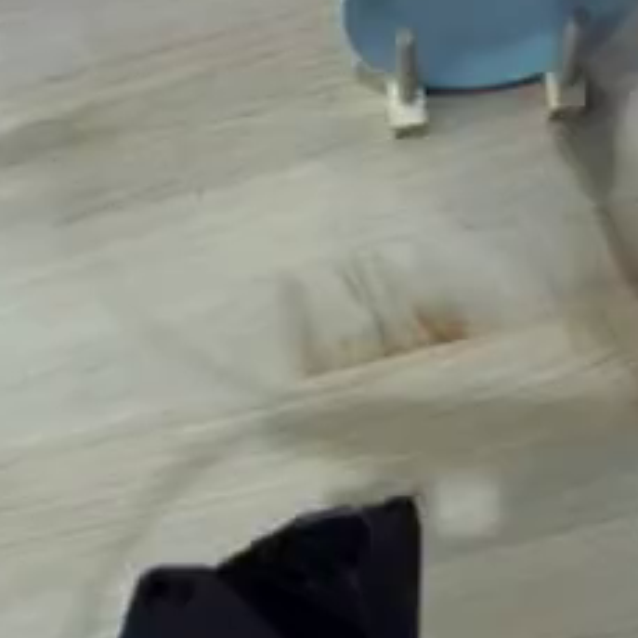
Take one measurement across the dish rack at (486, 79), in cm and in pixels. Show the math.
True size ~ 10.4 cm
Opposite edges: (346, 37), (603, 37)
Size in the image = 603 - 346 = 257 px
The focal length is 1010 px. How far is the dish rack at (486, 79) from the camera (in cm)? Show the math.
Depth = focal length * true size / size in the image = 1010 * 10.4 / 257 = 40.9 cm
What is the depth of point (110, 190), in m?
0.444
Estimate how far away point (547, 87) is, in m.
0.438
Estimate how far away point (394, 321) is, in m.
0.442
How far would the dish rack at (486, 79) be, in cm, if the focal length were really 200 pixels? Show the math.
Depth = focal length * true size / size in the image = 200 * 10.4 / 257 = 8.1 cm
